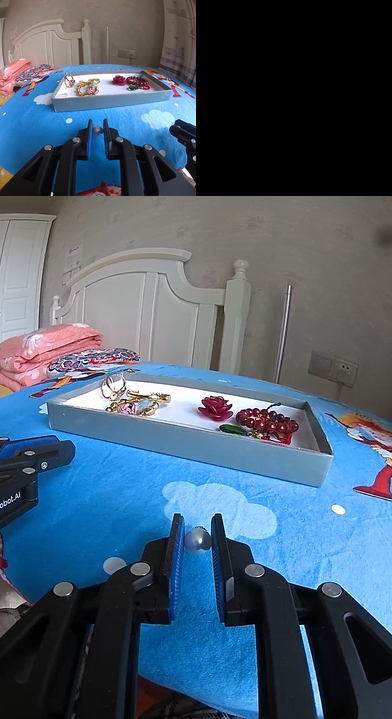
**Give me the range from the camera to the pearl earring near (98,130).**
Around 11.7 centimetres.

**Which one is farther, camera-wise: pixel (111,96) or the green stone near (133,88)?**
The green stone near (133,88) is the more distant one.

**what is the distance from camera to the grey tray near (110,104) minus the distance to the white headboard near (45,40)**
Just about -61.3 centimetres.

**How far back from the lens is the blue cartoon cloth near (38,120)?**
That's 15.5 centimetres.

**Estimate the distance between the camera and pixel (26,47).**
Close to 85.7 centimetres.

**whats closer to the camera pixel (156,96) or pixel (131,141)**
Looks like pixel (131,141).

